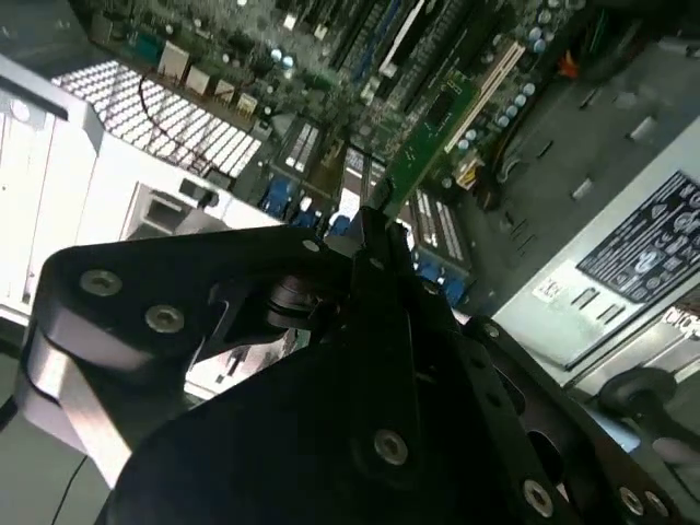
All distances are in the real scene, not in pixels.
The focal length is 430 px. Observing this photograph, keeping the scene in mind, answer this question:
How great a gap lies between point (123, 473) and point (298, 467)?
0.022 metres

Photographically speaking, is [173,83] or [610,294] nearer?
[610,294]

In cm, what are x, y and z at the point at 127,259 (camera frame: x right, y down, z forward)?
(-4.1, 0.0, 7.9)

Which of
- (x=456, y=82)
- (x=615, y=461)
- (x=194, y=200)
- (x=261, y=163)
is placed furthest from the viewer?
(x=261, y=163)

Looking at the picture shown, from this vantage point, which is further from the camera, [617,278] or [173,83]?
[173,83]

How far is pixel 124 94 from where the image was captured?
0.850 ft

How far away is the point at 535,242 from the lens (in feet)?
0.812

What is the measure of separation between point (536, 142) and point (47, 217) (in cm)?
45.1

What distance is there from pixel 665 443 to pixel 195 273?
1.792 ft

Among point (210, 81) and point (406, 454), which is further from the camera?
point (210, 81)

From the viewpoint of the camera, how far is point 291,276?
106mm

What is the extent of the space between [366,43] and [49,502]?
6.144 feet

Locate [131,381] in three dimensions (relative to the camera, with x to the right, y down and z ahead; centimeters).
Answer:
(-3.4, 1.9, 6.8)

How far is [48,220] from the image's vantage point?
0.430 meters

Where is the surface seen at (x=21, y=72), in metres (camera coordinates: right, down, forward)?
(-0.154, -0.089, 0.202)

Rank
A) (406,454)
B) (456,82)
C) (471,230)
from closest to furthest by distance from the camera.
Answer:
1. (406,454)
2. (456,82)
3. (471,230)

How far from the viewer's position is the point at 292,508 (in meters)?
0.056

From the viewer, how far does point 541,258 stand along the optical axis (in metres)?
0.235

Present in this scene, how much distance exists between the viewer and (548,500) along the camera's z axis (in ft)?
0.216

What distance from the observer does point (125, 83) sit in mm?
271

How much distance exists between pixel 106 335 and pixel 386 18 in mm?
301

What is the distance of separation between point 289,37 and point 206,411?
306mm

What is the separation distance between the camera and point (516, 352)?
11.4cm
